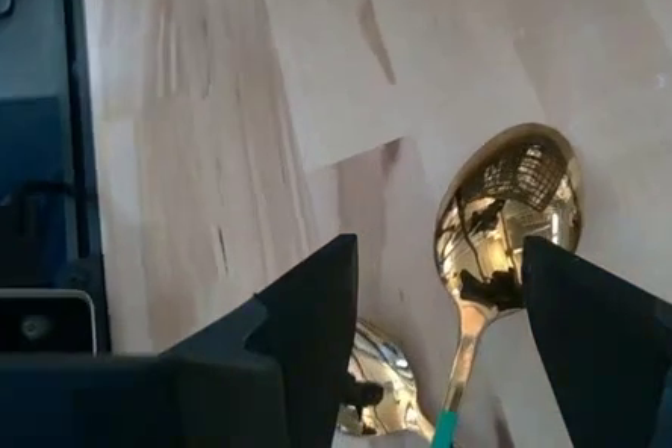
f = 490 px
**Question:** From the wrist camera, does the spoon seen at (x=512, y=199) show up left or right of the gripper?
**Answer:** right

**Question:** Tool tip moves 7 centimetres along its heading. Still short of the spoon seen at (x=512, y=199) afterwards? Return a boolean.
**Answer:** False

